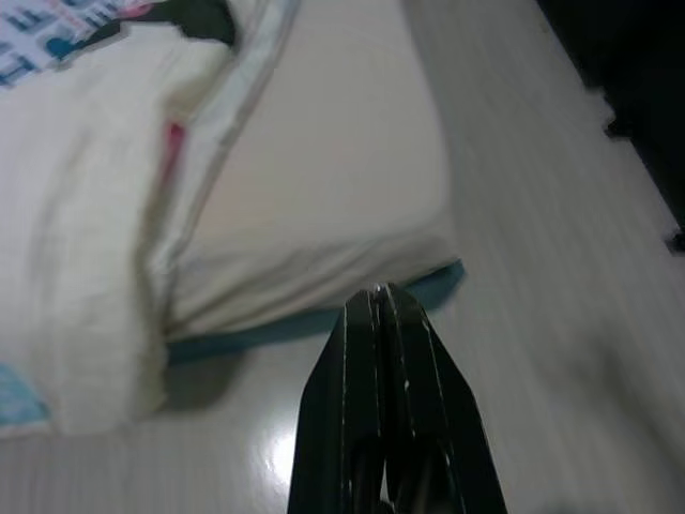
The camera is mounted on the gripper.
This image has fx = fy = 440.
1. The surface at [209, 228] further away than the surface at [31, 218]?
Yes.
2. Along the camera's optical axis, how much farther is the surface at [614, 339] than the surface at [189, 200]? Measure in centimetres. No need to be exact.
About 41 cm.
3. From the camera, how far is the surface at [158, 277]? Measure in centimetres. No need to be exact.
About 35 cm.
4. I'm trying to figure out if the surface at [352, 106] or the surface at [410, 488] is closer to the camera. Which?
The surface at [410, 488].
5. How far would I have to move to get from the surface at [31, 218] to the surface at [352, 106] in a straight line? Measure in centimetres. No need to be exact.
About 30 cm.
6. Next, the distance between the surface at [158, 277] and the surface at [209, 228]. Measure in centimetres. No need to be exact.
About 6 cm.
